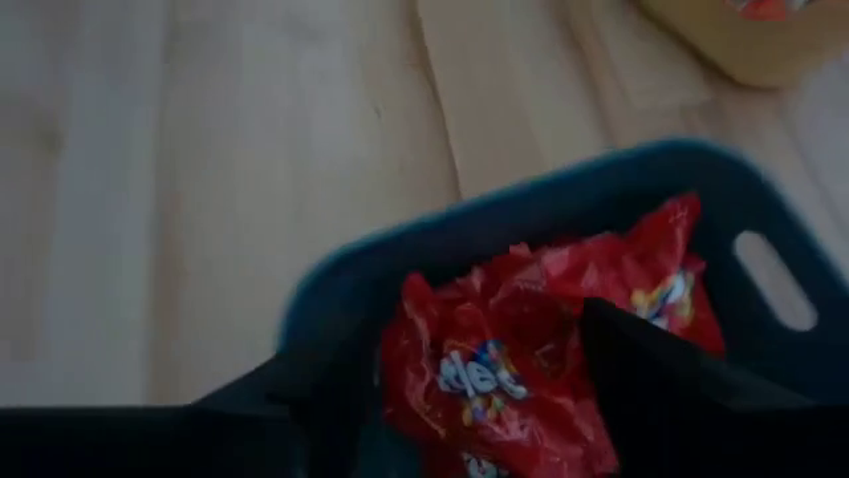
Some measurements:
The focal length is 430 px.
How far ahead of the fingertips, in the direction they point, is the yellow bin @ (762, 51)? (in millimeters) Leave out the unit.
115

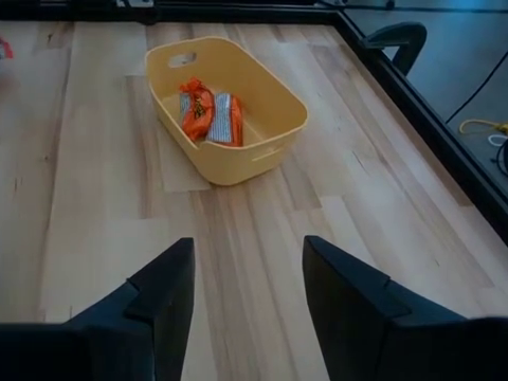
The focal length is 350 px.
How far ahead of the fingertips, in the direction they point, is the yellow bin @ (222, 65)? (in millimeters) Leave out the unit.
288

